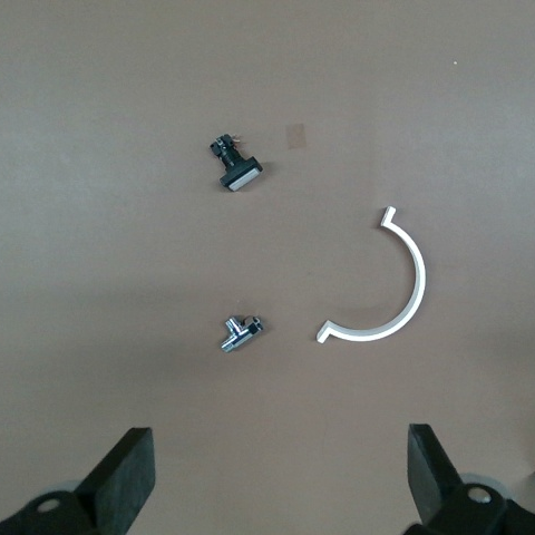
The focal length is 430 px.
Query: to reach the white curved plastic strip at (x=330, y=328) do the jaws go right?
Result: Yep
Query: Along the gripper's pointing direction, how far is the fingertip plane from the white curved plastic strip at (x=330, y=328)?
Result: 15.4 inches
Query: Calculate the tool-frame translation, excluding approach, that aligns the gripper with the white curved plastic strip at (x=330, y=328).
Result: Right 1.4 inches, down 1.7 inches
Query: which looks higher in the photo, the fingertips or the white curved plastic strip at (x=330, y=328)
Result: The white curved plastic strip at (x=330, y=328)
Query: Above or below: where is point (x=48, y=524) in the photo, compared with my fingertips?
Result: Below
